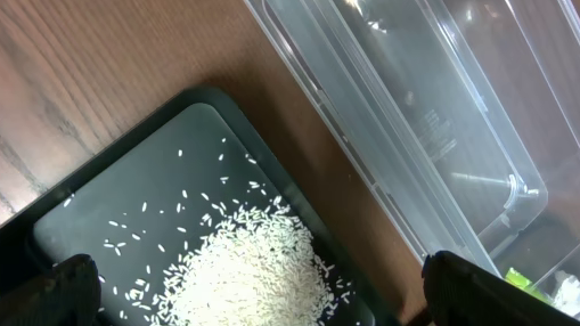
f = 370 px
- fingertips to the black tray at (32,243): 23 centimeters.
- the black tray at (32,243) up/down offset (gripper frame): Down by 11 centimeters.
